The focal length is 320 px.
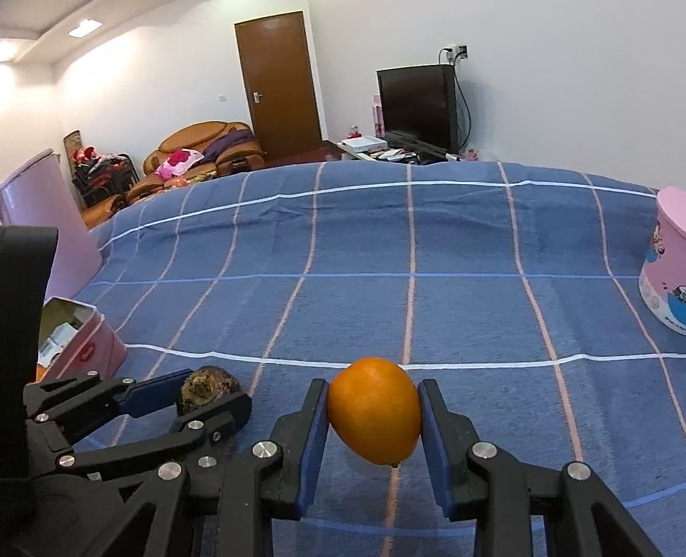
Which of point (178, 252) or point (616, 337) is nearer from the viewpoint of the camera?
point (616, 337)

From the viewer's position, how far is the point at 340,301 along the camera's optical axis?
233 mm

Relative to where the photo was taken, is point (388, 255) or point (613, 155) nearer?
point (388, 255)

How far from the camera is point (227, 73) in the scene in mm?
3260

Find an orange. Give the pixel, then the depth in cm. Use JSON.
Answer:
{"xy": [375, 416], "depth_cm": 9.5}

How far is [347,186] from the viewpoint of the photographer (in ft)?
0.959

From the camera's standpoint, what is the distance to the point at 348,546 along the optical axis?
99 millimetres

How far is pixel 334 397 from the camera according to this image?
0.104 m

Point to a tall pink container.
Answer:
(42, 222)

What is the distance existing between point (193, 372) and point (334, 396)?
0.104 meters

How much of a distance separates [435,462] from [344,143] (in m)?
2.264

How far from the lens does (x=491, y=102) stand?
1152 mm

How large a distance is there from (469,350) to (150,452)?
17.0 centimetres

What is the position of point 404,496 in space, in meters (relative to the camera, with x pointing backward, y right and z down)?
(-0.114, 0.025, 0.094)

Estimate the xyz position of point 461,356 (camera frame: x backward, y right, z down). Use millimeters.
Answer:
(-173, 68, 45)

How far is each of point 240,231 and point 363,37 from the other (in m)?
2.630

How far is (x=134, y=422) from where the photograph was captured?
16.5 cm

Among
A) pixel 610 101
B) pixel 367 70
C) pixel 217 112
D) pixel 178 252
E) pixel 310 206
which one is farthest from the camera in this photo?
pixel 217 112

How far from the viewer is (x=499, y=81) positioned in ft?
3.458
